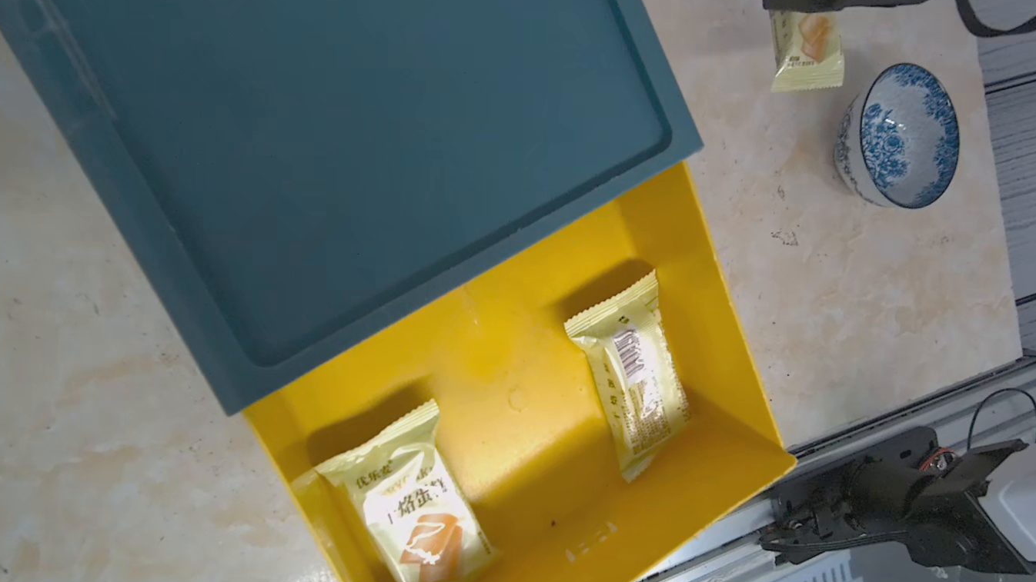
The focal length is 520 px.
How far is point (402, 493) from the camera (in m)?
0.225
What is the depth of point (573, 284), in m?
0.261
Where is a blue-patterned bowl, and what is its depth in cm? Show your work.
Position in the image: (898, 134)
Opposite edges: (855, 191), (948, 95)
Span in pixels = √((948 − 855)² + (191 − 95)²) = 134 px
True span ≈ 12.6 cm
Depth = focal length × true span ÷ span in pixels = 520 × 12.6 ÷ 134 = 48.9 cm
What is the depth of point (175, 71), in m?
0.149
